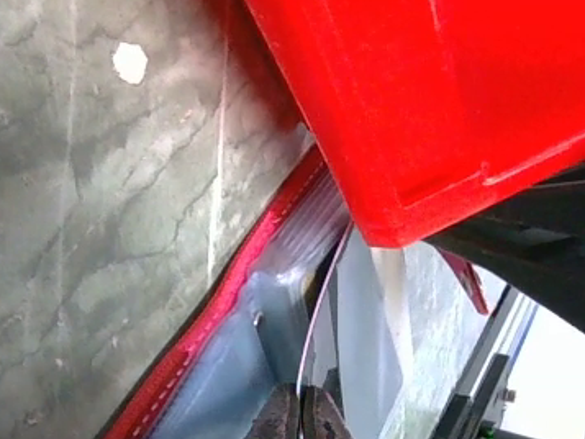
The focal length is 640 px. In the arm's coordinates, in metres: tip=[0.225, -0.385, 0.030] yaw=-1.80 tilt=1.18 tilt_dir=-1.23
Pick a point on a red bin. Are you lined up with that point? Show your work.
Red bin: at (399, 59)
Going straight down, the gripper lands at: (299, 394)
Error right in the image ≈ -0.009 m, after correcting for the viewing angle (in raw pixels, the point is right of the landing spot)
Error up in the image ≈ 0.073 m
Image right, in the arm's axes = (cos(yaw), sin(yaw)) = (cos(-1.80), sin(-1.80)) = (-0.227, -0.974)
Image up, in the arm's axes = (-sin(yaw), cos(yaw)) = (0.974, -0.227)
Move = error right · image right + error up · image up = -0.009 · (-0.227, -0.974) + 0.073 · (0.974, -0.227) = (0.073, -0.008) m
New position = tip + move = (0.225, -0.385) + (0.073, -0.008) = (0.298, -0.393) m
Length of the move = √(0.073² + (-0.008)²) = 0.073 m
Lined up (within 0.02 m)? 0.073 ≥ 0.02, so no
